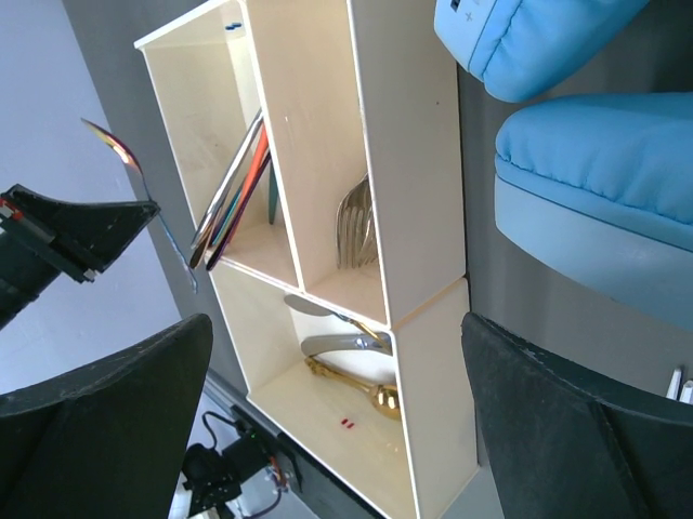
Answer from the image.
How far should the end effector advance along its axis to be level with the shiny gold spoon at (383, 395)?
(1) 129 mm (2) 29 mm (3) 13 mm (4) 61 mm

4

Would you need to slide right to line up with the shiny gold spoon at (383, 395)?
(1) No (2) Yes

2

